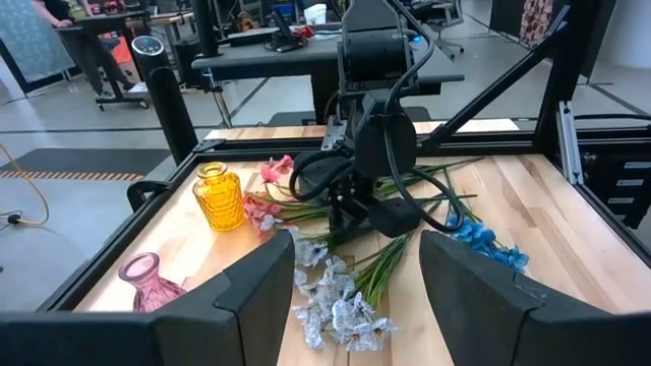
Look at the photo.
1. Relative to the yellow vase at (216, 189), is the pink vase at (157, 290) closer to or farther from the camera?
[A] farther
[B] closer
[B]
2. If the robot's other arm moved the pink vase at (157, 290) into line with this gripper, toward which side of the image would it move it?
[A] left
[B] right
[B]
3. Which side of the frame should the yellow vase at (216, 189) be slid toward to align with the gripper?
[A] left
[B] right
[B]
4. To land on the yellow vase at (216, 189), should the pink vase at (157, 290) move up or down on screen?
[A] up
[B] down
[A]
